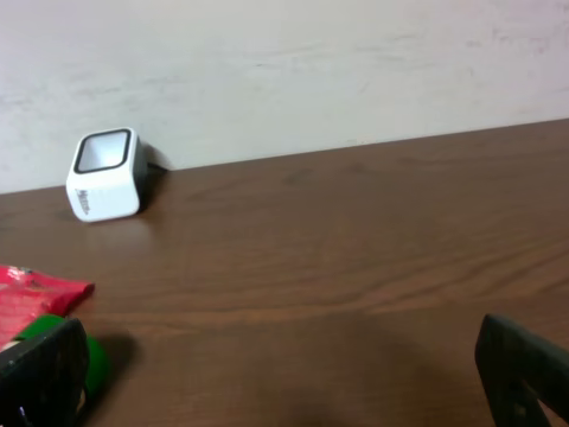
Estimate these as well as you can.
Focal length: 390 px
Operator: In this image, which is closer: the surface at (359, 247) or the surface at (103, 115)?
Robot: the surface at (359, 247)
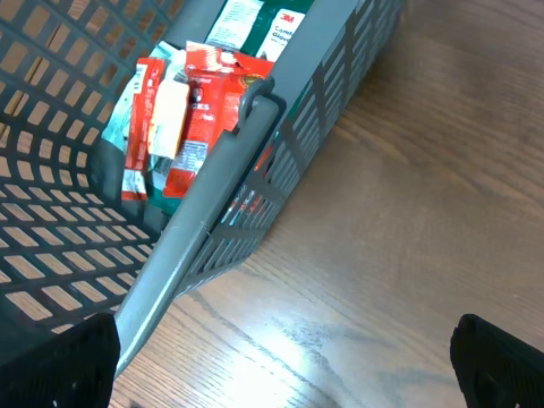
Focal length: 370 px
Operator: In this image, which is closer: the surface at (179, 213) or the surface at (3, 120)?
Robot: the surface at (179, 213)
